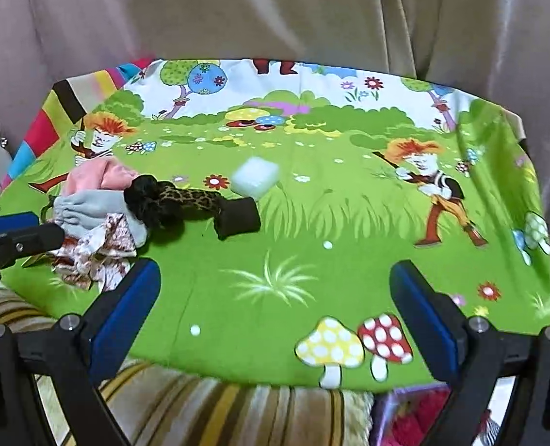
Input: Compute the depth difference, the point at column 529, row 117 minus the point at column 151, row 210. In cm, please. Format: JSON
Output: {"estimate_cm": 14.4}
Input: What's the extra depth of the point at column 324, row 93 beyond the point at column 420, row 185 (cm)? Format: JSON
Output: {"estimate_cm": 18.9}
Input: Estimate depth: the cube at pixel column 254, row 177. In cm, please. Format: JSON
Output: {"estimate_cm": 39.9}
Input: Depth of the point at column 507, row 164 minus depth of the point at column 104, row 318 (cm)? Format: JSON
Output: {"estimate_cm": 28.4}
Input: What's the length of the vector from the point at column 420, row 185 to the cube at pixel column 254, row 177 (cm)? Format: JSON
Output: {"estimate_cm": 25.2}
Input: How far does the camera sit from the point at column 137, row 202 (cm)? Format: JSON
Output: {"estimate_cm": 32.3}
